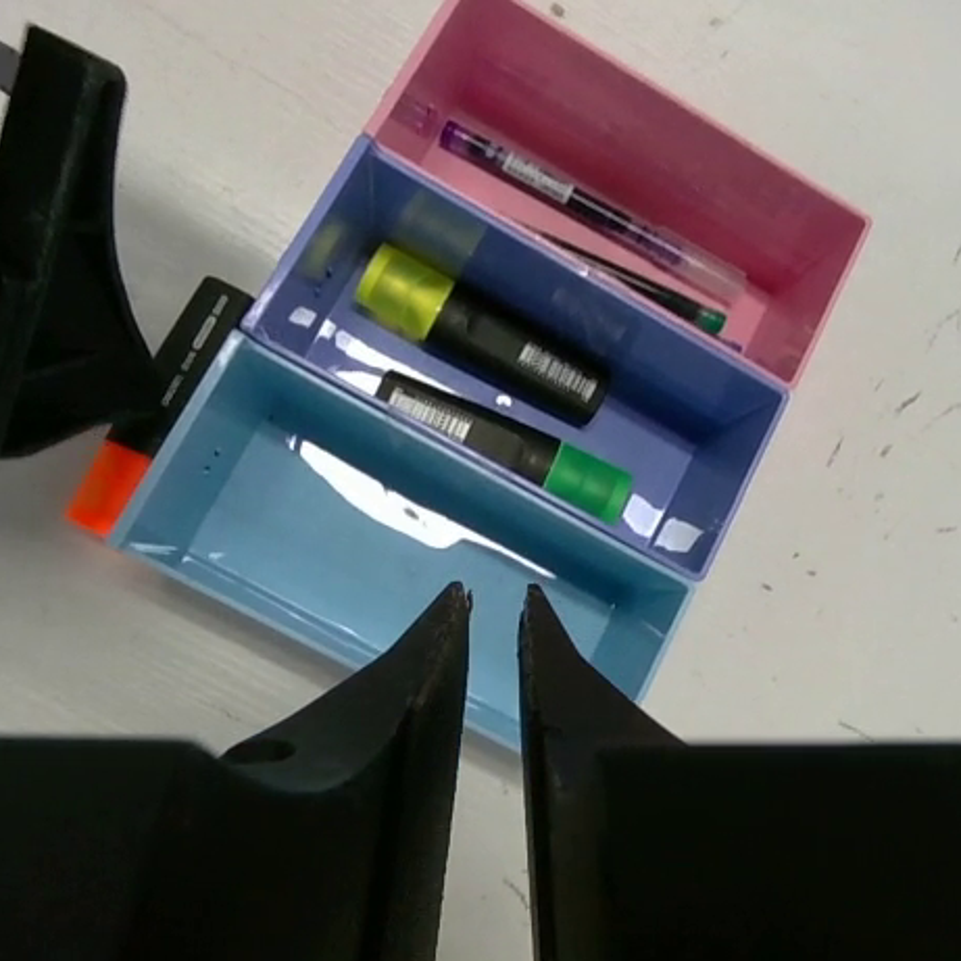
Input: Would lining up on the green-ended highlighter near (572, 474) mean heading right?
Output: Yes.
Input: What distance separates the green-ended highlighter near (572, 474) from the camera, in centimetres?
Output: The green-ended highlighter near (572, 474) sits about 31.6 cm away.
